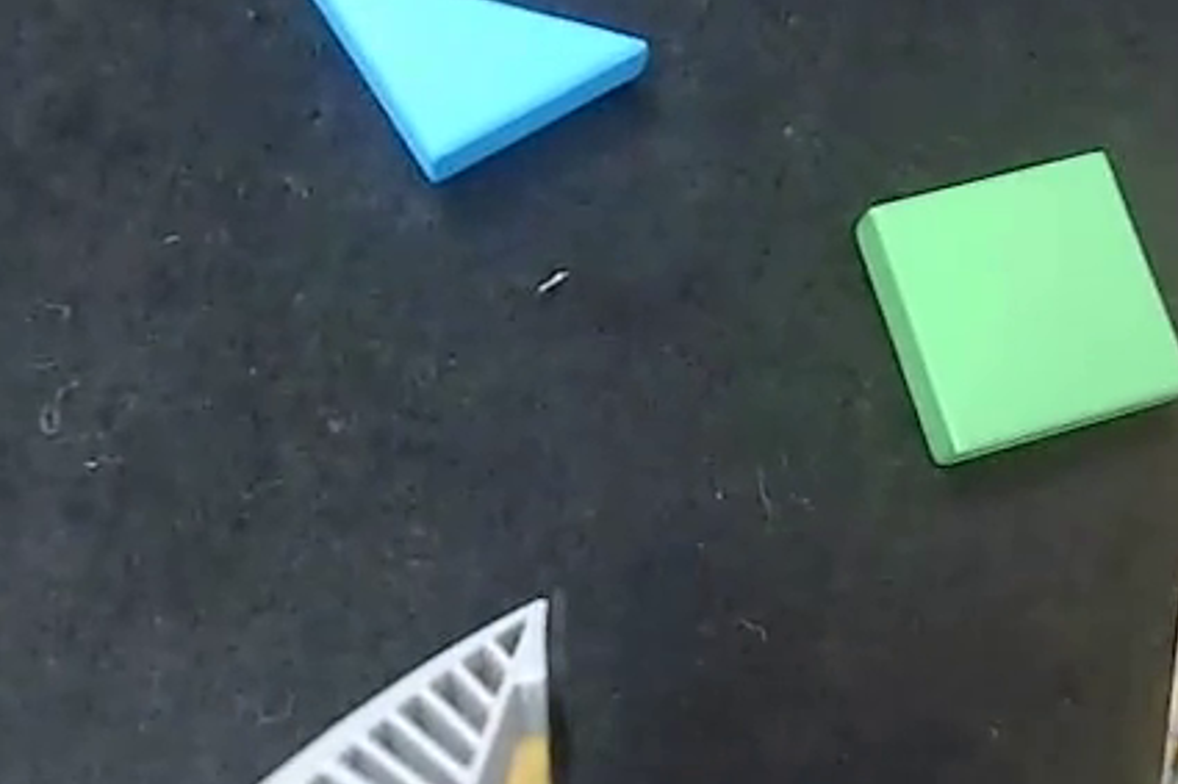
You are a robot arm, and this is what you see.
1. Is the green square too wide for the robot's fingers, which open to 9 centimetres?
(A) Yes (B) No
(B)
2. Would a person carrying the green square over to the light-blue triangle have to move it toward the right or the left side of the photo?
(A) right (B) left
(B)
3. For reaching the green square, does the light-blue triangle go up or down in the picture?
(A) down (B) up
(A)
